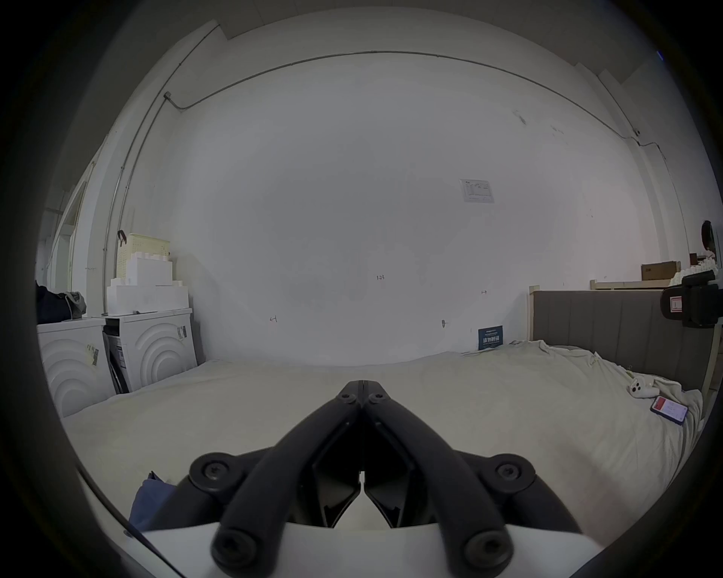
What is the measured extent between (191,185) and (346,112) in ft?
4.461

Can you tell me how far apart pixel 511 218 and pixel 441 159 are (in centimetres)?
60.1

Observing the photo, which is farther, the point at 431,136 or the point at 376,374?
the point at 431,136

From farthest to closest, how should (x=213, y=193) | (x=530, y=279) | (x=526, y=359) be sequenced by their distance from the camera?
(x=213, y=193) > (x=530, y=279) > (x=526, y=359)

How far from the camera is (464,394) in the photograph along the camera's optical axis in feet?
2.045

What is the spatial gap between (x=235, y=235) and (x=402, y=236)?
106.6 cm

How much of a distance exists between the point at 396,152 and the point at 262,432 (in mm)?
1539

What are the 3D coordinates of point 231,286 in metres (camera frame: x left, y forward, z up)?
(0.844, 1.222, 0.021)

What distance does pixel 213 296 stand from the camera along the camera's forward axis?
123.3 cm

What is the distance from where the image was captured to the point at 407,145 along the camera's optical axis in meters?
1.167

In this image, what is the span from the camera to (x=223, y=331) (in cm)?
122.5

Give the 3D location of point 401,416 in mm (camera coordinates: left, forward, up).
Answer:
(-16, 75, -51)

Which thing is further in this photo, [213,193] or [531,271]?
[213,193]

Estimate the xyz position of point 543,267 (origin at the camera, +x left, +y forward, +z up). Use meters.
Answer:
(-1.243, 1.117, 0.151)

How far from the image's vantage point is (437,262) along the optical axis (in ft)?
3.801

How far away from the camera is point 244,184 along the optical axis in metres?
1.219

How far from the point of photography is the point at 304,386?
0.823m

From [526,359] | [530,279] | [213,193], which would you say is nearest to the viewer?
[526,359]

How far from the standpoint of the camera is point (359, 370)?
1.012m

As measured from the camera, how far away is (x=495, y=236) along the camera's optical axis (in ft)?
3.744

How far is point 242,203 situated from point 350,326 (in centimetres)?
108.3

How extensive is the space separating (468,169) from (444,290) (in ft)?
2.726

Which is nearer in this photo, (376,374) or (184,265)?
(376,374)
